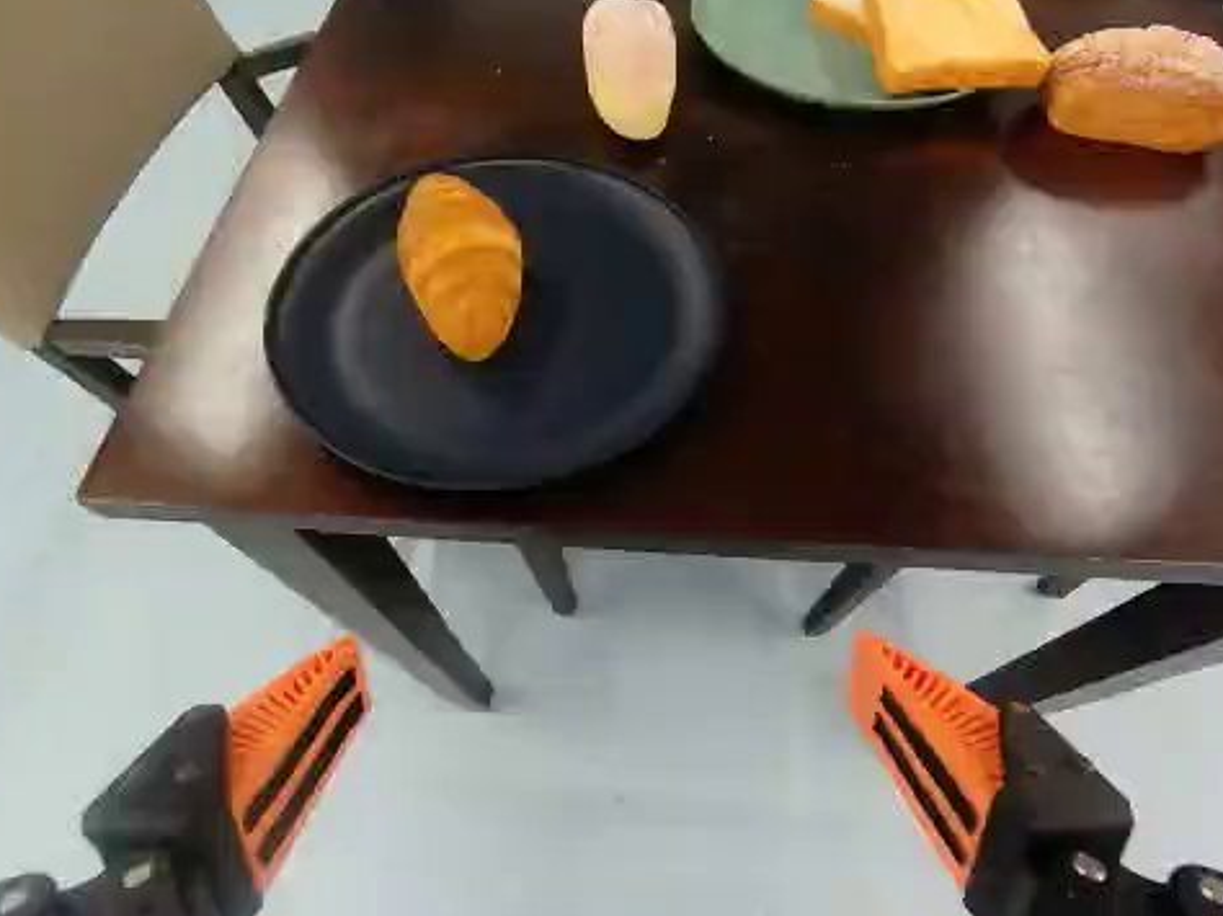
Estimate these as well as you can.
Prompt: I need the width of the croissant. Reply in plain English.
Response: I'd put it at 6.5 cm.

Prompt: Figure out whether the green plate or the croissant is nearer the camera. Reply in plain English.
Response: It looks like the croissant is nearer.

